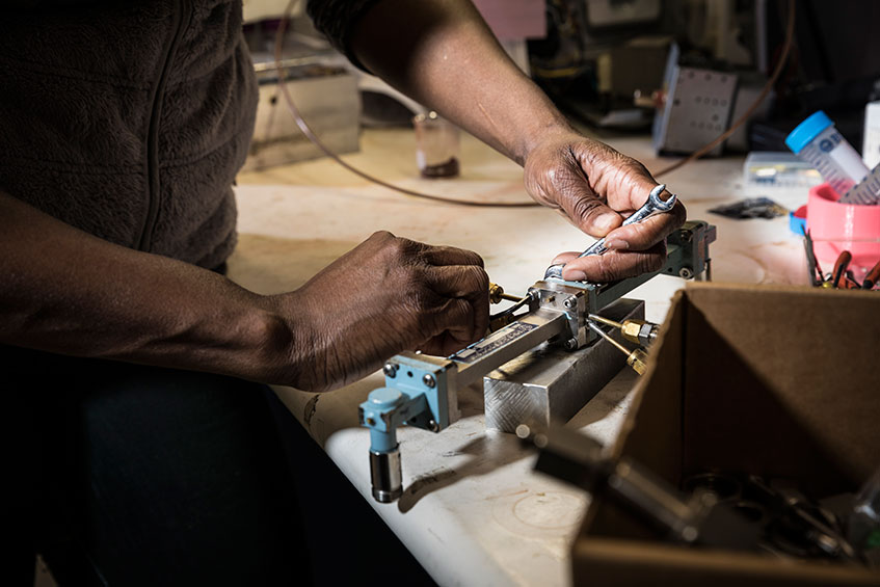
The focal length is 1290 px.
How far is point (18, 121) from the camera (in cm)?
91.6
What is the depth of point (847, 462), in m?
0.767
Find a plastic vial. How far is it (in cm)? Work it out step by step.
Location: (827, 152)
Endpoints: (800, 124), (856, 183)
Span in the image = √((856 − 800)² + (183 − 124)²) = 81 px
Actual span ≈ 6.8 cm
Distance = focal length × actual span / span in the image = 1290 × 6.8 / 81 = 108.3 cm
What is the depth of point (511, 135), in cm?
110.8
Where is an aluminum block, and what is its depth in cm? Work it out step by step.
Location: (554, 378)
Endpoints: (487, 420), (643, 316)
Span in the image = √((643 − 487)² + (420 − 316)²) = 187 px
Actual span ≈ 12.4 cm
Distance = focal length × actual span / span in the image = 1290 × 12.4 / 187 = 85.5 cm
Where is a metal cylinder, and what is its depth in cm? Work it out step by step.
Location: (385, 475)
Endpoints: (384, 453), (387, 503)
Span in the image = √((387 − 384)² + (503 − 453)²) = 50 px
Actual span ≈ 3.0 cm
Distance = focal length × actual span / span in the image = 1290 × 3.0 / 50 = 77.4 cm
